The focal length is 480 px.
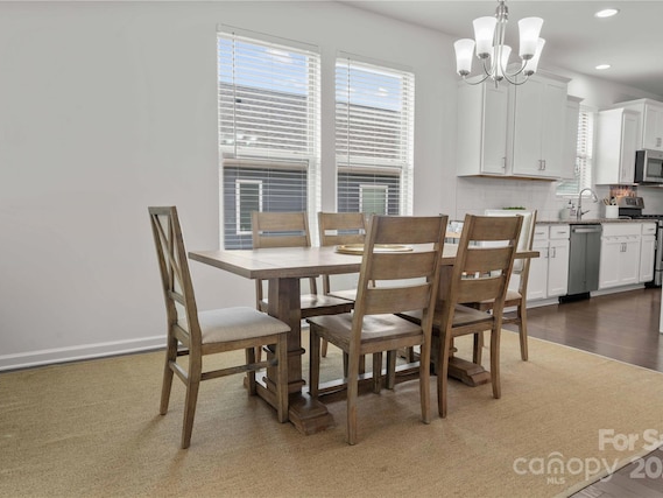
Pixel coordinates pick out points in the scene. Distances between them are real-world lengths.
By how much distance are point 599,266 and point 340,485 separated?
4.94m

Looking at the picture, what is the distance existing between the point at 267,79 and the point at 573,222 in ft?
11.9

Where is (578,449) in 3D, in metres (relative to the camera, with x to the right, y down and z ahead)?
(1.04, 0.85, 1.99)

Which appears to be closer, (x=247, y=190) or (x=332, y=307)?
(x=332, y=307)

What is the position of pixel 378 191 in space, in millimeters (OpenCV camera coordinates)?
(434, -530, 4422)

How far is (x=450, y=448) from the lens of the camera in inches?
78.9

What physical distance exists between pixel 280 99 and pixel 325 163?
0.64 m

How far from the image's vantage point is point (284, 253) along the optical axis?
2615mm

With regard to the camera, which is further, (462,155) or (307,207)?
(462,155)

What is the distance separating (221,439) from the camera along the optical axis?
2.10 metres

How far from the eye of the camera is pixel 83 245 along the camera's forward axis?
10.5ft

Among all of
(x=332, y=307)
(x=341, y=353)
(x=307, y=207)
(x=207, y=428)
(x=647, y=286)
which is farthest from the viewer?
(x=647, y=286)

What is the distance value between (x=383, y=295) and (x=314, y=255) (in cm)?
57

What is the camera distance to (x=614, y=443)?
2.04 metres

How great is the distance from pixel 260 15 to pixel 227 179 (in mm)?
1269

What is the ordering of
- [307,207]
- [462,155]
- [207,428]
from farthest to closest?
[462,155]
[307,207]
[207,428]

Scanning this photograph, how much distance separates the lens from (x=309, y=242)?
10.8ft

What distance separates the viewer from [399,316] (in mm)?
2521

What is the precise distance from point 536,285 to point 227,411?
367 cm

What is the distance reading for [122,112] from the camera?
10.6 ft

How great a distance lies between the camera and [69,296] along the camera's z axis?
3.17 m

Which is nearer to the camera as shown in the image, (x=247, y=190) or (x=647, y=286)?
(x=247, y=190)

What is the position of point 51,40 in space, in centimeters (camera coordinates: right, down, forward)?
(-173, -129, 301)
